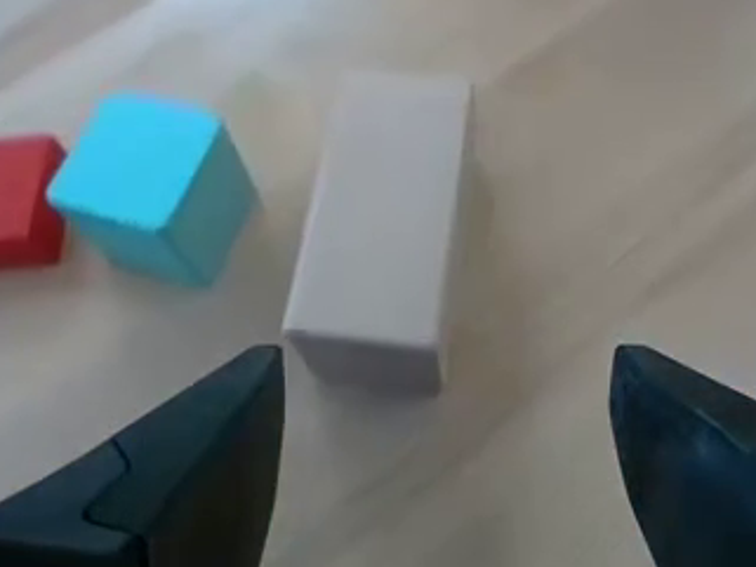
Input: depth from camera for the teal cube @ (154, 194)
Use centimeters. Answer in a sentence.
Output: The distance between the lens and the teal cube @ (154, 194) is 16.0 cm.
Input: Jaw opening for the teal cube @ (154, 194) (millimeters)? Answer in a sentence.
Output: A grasp on the teal cube @ (154, 194) requires a jaw opening of about 42 mm.
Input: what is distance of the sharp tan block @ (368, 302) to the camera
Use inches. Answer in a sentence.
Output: Measured from the camera, the sharp tan block @ (368, 302) is 5.7 in away.
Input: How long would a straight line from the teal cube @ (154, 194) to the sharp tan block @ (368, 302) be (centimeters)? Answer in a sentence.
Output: The actual distance between the teal cube @ (154, 194) and the sharp tan block @ (368, 302) is close to 5.2 cm.
